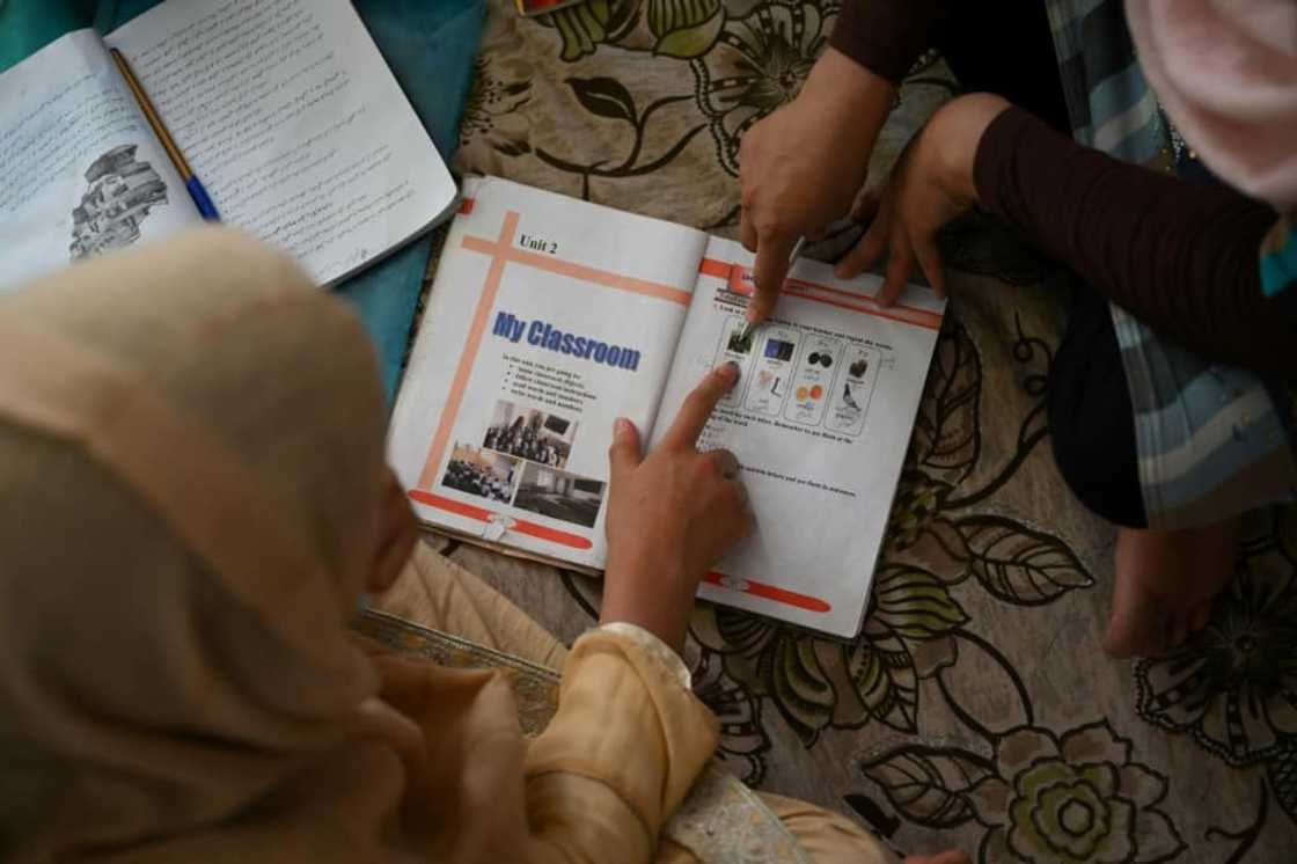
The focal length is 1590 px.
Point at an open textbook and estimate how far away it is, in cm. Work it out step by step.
Pixel: (638, 357)
Endpoints: (420, 330), (903, 454)
Size in the image = sqrt((903 - 420)^2 + (454 - 330)^2) = 499 px
Actual size: about 34.9 cm
Depth = focal length * actual size / size in the image = 1590 * 34.9 / 499 = 111.2 cm
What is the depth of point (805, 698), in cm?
108.6
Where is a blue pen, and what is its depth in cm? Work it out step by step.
Pixel: (168, 141)
Endpoints: (114, 49), (214, 220)
Size in the image = sqrt((214 - 114)^2 + (220 - 49)^2) = 198 px
Actual size: about 14.3 cm
Depth = focal length * actual size / size in the image = 1590 * 14.3 / 198 = 114.8 cm
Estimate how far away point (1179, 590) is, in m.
1.063
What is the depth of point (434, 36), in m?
1.173
